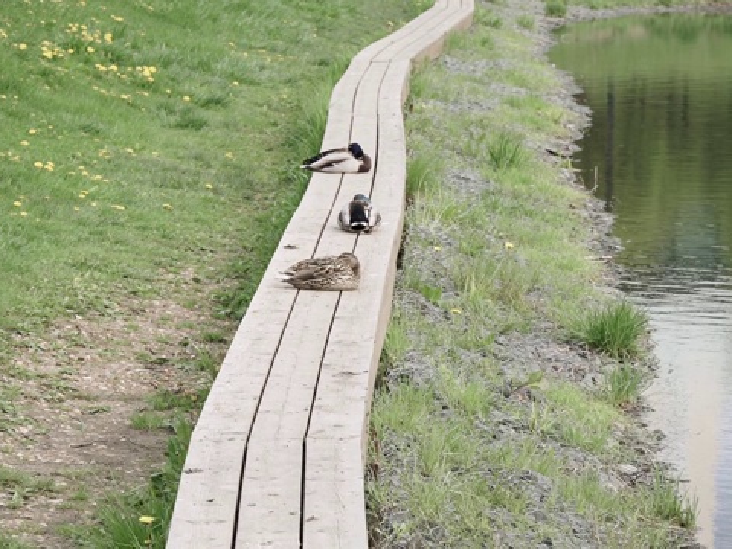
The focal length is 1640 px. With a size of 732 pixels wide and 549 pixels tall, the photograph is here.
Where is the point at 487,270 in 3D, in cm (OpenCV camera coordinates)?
(91, -3, 1234)

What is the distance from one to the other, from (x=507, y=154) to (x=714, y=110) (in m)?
7.66

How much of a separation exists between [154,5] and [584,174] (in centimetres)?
592

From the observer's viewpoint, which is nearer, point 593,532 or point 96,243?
point 593,532

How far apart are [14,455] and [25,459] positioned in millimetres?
69

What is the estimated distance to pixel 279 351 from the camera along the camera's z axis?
7.96 m

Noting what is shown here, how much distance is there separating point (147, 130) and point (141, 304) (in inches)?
203

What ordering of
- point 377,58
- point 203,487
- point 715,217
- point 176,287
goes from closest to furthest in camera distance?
point 203,487
point 176,287
point 715,217
point 377,58

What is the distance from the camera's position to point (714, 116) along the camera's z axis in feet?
77.3

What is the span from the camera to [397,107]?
16372 mm

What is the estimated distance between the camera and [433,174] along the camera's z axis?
48.1ft

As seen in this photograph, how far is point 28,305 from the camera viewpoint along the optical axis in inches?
392

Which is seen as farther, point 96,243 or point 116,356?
point 96,243

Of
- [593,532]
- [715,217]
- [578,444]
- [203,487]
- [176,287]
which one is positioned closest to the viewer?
[203,487]

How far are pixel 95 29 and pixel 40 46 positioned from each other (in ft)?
5.37

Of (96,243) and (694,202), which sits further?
(694,202)

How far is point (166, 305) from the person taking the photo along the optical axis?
1082 centimetres

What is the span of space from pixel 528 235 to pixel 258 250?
11.3ft

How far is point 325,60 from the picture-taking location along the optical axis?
22.0 meters

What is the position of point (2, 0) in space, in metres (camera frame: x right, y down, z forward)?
(-3.91, -2.94, 17.69)

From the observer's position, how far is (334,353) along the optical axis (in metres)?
7.92

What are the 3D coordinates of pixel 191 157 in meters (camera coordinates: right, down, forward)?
(-1.60, -1.07, 15.01)

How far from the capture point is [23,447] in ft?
26.4
